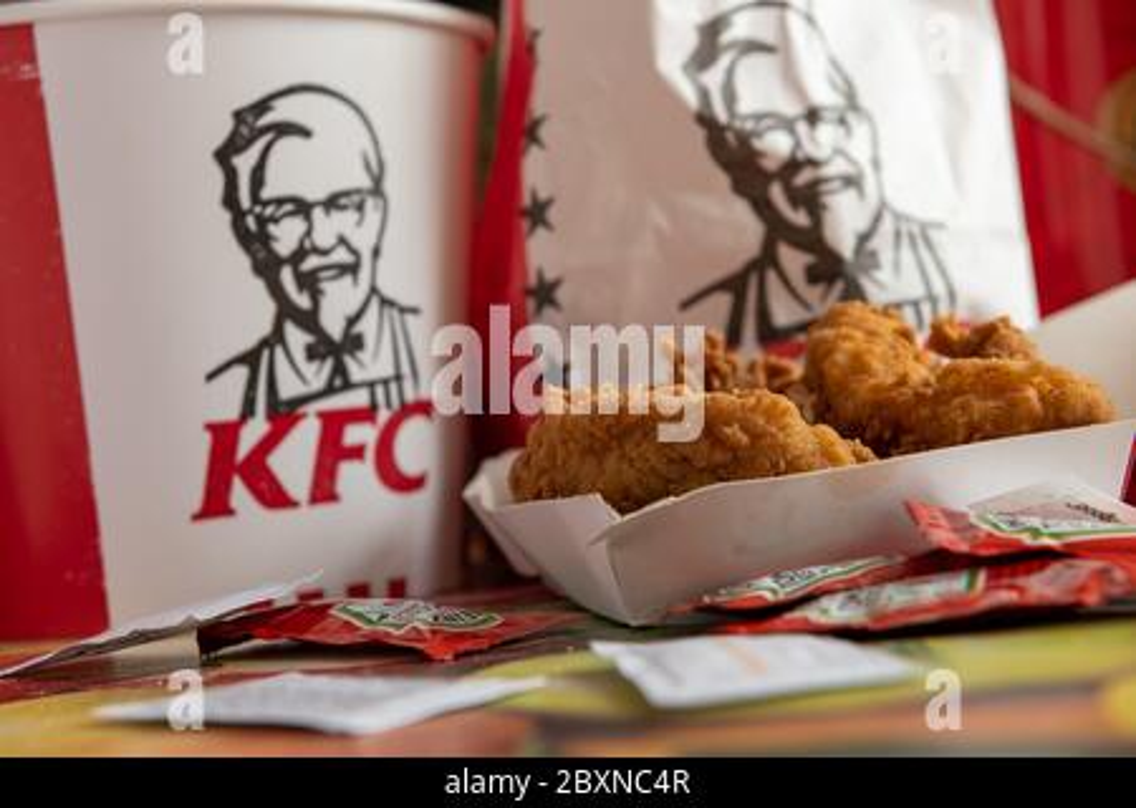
(1) Teleop here, how wide is the kfc logo at (314, 304) so I can set the jaws? Reply in plain English.
Solution: Something like 58 mm.
(2) Do you think the red ketchup sachet at (382, 627) or the kfc logo at (314, 304) is bigger in real life? Reply in plain English.
Solution: The kfc logo, in real size.
(3) Say how far the kfc logo at (314, 304) is from the red kfc lettering at (321, 463). Reply in plain English.
Solution: Straight line: 43 mm.
(4) Work out how long the red kfc lettering at (321, 463) is. Reply in plain English.
Solution: Approximately 62 mm.
(5) distance camera the fried chicken piece at (670, 465)
Reply in plain English.
Solution: About 543 mm from the camera.
(6) I need the length of the fried chicken piece at (670, 465). Reply in plain English.
Solution: I make the fried chicken piece at (670, 465) about 80 mm.
